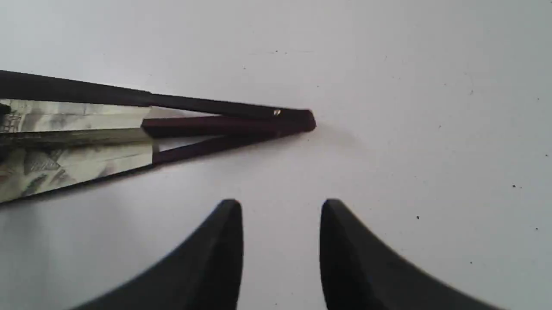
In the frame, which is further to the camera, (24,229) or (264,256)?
(24,229)

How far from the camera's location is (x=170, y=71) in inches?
13.57

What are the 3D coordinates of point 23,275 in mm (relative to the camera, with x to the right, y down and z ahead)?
(-208, 115, 319)

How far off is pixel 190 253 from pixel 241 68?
0.265 metres

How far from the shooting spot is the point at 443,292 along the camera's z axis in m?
0.067

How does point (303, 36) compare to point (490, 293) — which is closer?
point (490, 293)

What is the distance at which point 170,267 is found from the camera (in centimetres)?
7.6

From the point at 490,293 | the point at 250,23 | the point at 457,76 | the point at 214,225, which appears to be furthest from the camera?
the point at 250,23

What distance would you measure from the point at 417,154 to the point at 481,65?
86 mm

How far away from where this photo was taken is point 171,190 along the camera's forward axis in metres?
0.317

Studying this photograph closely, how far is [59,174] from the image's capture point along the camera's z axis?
33.5cm

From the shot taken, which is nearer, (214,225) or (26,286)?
(214,225)

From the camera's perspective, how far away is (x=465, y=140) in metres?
0.286

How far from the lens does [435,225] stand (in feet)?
0.892

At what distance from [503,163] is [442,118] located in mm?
51

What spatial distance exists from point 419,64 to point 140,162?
9.39 inches

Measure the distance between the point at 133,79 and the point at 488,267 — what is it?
0.313 meters

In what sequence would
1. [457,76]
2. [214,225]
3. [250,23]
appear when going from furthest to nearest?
[250,23] > [457,76] > [214,225]

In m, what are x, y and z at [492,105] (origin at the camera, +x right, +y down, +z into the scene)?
(0.156, -0.021, 0.290)

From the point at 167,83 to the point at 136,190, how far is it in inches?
3.75

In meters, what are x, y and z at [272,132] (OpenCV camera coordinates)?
(-0.005, -0.001, 0.305)

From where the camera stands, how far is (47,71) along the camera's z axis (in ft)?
1.224

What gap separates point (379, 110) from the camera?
0.999 feet
